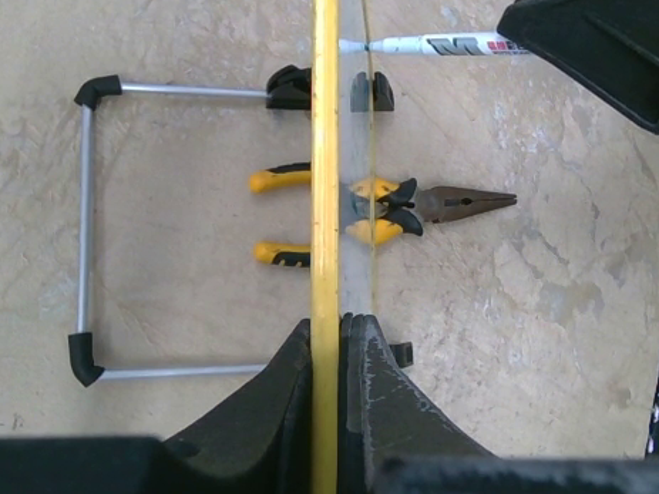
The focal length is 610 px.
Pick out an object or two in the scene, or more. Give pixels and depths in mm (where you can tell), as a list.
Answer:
- wire stand [87,228]
- marker [446,44]: 275 mm

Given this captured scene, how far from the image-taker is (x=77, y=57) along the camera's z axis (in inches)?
13.15

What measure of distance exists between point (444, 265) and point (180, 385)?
0.531 feet

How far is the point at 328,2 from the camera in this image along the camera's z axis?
0.130m

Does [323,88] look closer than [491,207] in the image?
Yes

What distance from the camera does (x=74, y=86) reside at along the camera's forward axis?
1.088 feet

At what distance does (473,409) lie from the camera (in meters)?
0.353

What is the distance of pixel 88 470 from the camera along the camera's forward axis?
0.112 ft

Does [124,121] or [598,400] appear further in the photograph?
[598,400]

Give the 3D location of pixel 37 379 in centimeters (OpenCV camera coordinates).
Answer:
(-14.1, 6.4, 30.9)

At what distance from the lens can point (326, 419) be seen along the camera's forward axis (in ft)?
0.350

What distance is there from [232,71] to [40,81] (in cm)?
10.0

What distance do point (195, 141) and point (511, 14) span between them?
181mm

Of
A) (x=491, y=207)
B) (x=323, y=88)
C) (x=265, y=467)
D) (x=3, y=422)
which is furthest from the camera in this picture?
(x=491, y=207)

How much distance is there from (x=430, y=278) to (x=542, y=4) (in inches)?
6.70

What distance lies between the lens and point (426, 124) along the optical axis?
372 millimetres

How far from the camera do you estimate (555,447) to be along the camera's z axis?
361mm

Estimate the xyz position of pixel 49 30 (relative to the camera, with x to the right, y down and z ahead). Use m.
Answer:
(-0.149, -0.116, 0.333)
